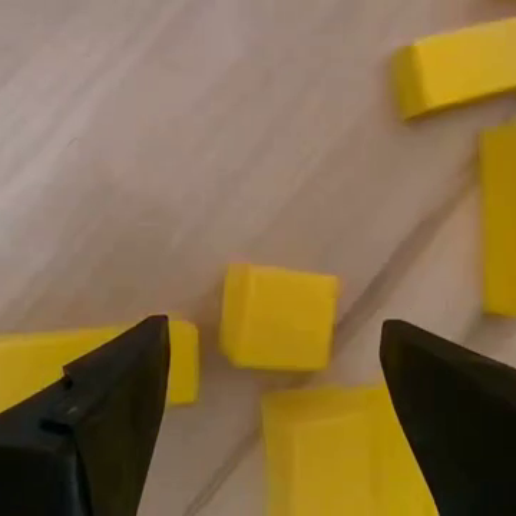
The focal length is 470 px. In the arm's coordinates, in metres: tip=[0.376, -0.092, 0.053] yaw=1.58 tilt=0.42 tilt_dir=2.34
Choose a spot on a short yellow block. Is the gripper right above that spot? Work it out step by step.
Short yellow block: at (278, 316)
Going straight down, the gripper lands at: (235, 321)
Gap right in the picture ≈ 0.012 m
Gap up in the picture ≈ 0.001 m
Picture right, in the arm's axes = (cos(yaw), sin(yaw)) = (cos(1.58), sin(1.58)) = (-0.009, 1.000)
Picture up, in the arm's axes = (-sin(yaw), cos(yaw)) = (-1.000, -0.009)
Move = gap right × picture right + gap up × picture up = 0.012 × (-0.009, 1.000) + 0.001 × (-1.000, -0.009) = (-0.001, 0.012) m
Goal = tip + move = (0.376, -0.092) + (-0.001, 0.012) = (0.375, -0.080) m
Distance to move = √((-0.001)² + 0.012²) = 0.012 m
Lined up (within 0.02 m)? 0.012 < 0.02, so yes
